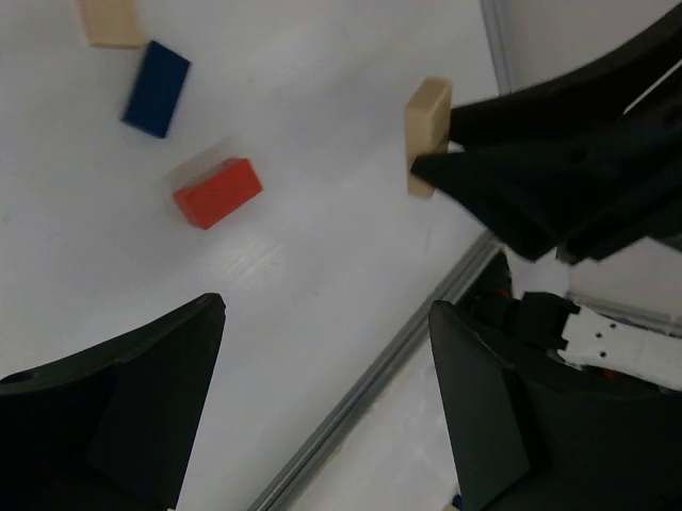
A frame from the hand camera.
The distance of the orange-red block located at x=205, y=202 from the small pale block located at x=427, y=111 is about eighteen centimetres.
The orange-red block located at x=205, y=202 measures three centimetres across.
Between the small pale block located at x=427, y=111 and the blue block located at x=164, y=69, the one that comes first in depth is the small pale block.
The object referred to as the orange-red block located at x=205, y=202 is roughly six centimetres long.
